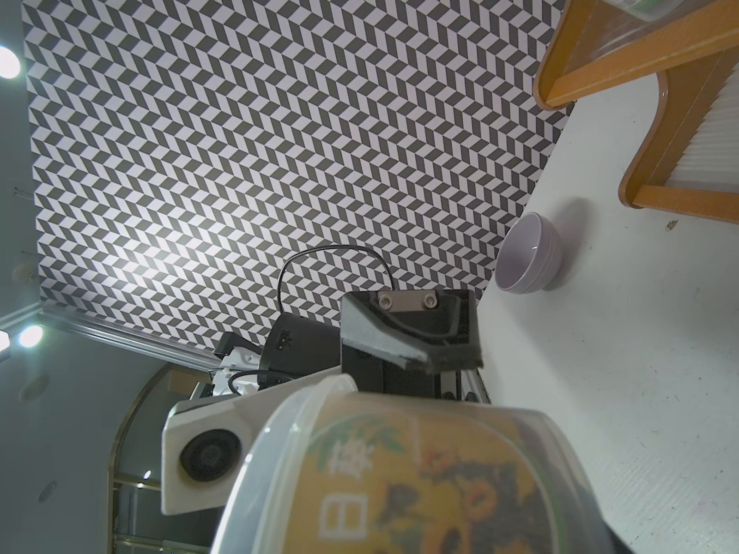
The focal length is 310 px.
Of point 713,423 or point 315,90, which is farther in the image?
point 315,90

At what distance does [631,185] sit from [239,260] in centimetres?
64.4

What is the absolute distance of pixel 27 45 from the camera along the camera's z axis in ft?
1.75

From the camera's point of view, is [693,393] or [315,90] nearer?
[693,393]

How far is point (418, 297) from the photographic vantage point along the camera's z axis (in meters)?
0.14

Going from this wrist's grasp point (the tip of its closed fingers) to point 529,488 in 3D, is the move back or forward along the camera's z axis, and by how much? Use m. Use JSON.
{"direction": "back", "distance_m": 0.032}

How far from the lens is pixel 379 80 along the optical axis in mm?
530

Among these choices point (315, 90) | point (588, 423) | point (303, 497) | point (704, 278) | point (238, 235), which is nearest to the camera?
point (303, 497)

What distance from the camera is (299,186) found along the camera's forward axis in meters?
0.60

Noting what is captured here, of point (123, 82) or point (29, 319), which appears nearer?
point (123, 82)

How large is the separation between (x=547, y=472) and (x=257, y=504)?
0.200 feet

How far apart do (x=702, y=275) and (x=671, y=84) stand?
178 millimetres

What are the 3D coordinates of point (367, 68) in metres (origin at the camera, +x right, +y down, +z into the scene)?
(0.000, -0.322, 0.525)

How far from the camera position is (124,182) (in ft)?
1.99

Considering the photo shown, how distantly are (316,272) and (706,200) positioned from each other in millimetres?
576

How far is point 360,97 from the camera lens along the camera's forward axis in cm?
54.0

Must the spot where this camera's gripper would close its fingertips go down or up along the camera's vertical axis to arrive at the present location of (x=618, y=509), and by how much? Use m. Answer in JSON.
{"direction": "down", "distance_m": 0.132}

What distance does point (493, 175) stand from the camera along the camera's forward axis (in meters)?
0.58

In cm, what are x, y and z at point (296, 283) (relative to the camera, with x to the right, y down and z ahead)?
(-15.0, 1.5, 67.1)

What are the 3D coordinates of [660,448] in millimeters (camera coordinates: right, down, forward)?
(233, 129, 225)

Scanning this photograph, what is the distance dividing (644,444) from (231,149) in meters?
0.67

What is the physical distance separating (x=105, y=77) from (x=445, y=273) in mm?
664

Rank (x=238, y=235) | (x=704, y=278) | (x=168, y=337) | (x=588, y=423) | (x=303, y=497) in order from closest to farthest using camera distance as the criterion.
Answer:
(x=303, y=497) < (x=704, y=278) < (x=588, y=423) < (x=238, y=235) < (x=168, y=337)

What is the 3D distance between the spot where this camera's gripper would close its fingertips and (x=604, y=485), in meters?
0.29

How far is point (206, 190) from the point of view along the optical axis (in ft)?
1.99

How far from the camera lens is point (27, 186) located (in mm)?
617

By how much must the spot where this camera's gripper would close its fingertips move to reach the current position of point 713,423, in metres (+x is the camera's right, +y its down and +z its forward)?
(0.233, 0.044, 0.106)
